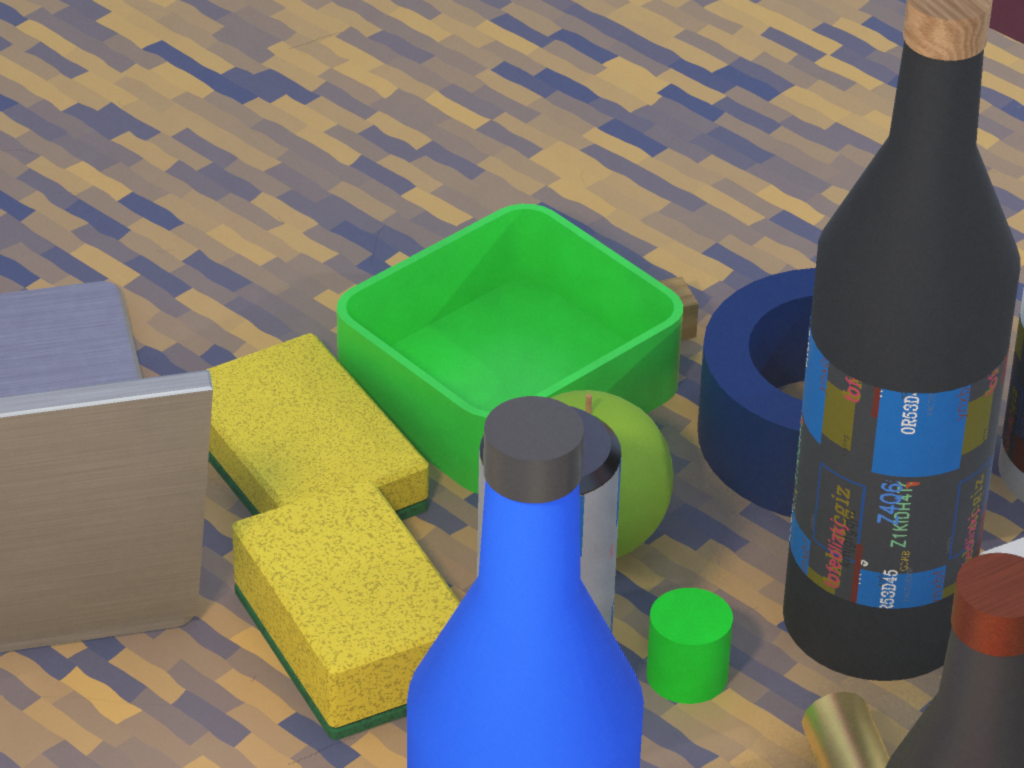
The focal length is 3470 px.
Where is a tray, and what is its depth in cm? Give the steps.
Pixel: (505, 330)
Endpoints: (383, 411), (645, 273)
Size in the image = sqrt((645 - 383)**2 + (411 - 273)**2) = 296 px
Physical size ~ 13.2 cm
Distance from the camera = focal length * physical size / size in the image = 3470 * 13.2 / 296 = 154.7 cm
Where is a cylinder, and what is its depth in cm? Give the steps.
Pixel: (689, 645)
Endpoints: (684, 703), (693, 588)
Size in the image = sqrt((693 - 684)**2 + (703 - 588)**2) = 115 px
Physical size ~ 4.5 cm
Distance from the camera = focal length * physical size / size in the image = 3470 * 4.5 / 115 = 135.8 cm
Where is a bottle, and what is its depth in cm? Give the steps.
Pixel: (903, 372)
Endpoints: (810, 328), (1008, 348)
Size in the image = sqrt((1008 - 810)**2 + (348 - 328)**2) = 199 px
Physical size ~ 7.4 cm
Distance from the camera = focal length * physical size / size in the image = 3470 * 7.4 / 199 = 129.0 cm
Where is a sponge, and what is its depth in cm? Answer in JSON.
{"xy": [306, 432], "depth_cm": 145.6}
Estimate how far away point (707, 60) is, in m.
1.722
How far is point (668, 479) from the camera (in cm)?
141.5
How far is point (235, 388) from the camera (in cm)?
147.7
